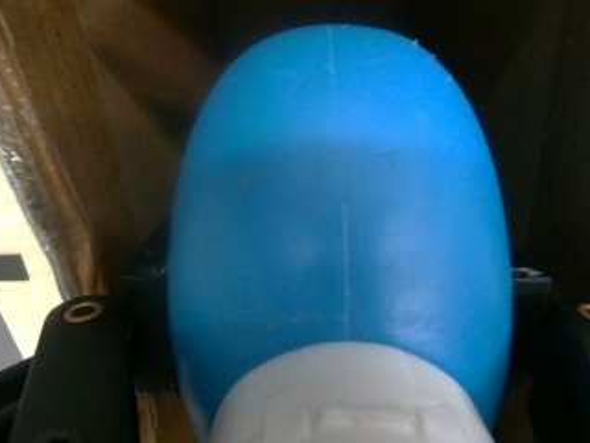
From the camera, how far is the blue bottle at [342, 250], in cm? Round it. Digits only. 6
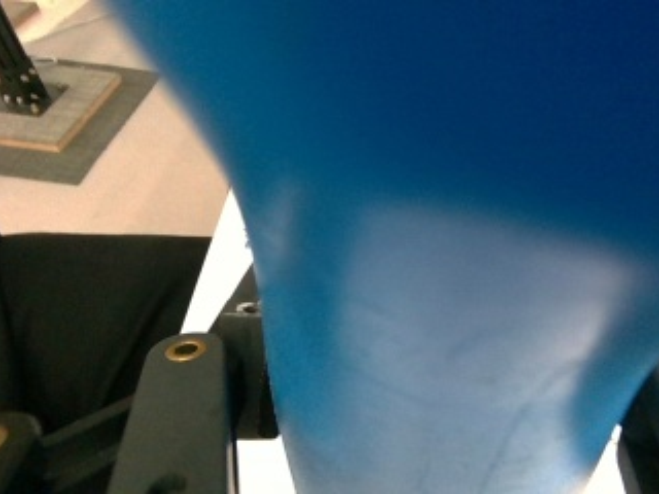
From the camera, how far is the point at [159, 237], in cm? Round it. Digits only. 44
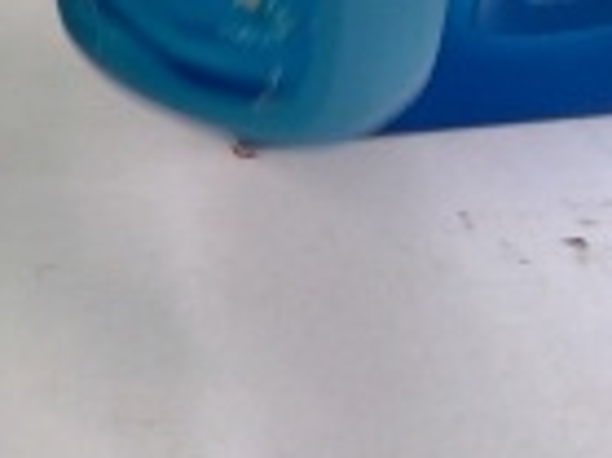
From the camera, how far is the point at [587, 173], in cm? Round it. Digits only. 40
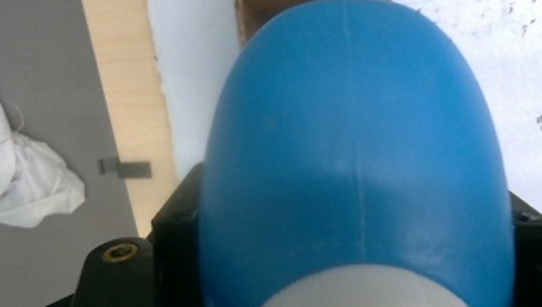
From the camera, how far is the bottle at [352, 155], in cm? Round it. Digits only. 6
